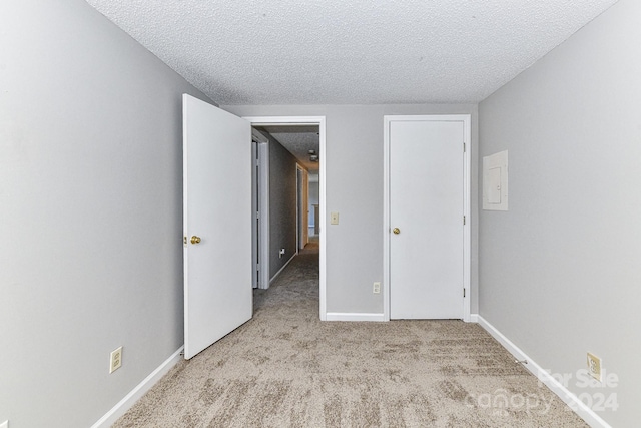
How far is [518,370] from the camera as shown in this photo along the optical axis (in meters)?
1.98

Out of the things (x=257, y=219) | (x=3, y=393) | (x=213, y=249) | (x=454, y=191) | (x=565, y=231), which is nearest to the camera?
(x=3, y=393)

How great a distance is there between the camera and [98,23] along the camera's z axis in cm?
146

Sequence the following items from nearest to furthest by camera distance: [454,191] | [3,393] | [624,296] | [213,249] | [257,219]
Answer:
1. [3,393]
2. [624,296]
3. [213,249]
4. [454,191]
5. [257,219]

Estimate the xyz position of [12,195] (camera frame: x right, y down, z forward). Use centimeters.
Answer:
(-114, -7, 108)

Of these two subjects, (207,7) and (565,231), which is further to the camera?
(565,231)

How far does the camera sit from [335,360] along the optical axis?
2.12m

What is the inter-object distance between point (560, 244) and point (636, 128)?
0.72 meters

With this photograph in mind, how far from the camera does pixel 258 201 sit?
4.02m

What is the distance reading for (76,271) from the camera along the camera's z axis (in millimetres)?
1337

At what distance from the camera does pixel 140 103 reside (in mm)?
1761

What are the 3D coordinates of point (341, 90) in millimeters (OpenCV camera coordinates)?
(172, -1030, 2441)

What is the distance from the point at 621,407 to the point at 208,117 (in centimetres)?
291

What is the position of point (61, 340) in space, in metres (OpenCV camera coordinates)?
(-1.13, 0.55, 1.27)

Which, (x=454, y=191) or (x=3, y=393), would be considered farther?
(x=454, y=191)

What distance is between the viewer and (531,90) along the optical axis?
1991 millimetres

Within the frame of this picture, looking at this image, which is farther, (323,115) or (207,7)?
(323,115)

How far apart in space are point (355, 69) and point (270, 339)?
221 centimetres

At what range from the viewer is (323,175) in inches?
112

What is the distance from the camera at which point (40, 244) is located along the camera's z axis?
1178 mm

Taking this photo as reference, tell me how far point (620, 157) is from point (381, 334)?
6.47ft

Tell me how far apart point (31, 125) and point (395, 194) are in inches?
98.2

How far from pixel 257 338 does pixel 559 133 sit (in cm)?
259
